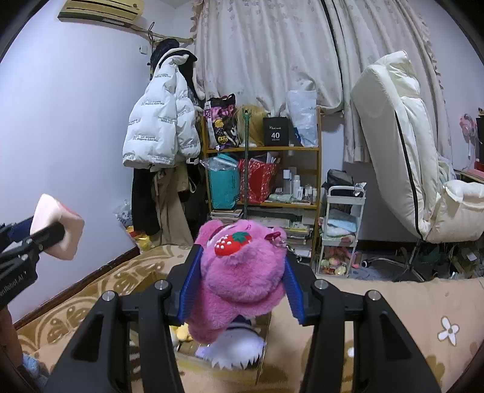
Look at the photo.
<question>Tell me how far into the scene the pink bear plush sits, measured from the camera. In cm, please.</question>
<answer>Approx. 9 centimeters</answer>
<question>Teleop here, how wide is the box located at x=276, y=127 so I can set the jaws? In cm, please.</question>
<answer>Approx. 14 centimeters</answer>
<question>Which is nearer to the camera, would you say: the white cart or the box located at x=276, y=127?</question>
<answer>The white cart</answer>
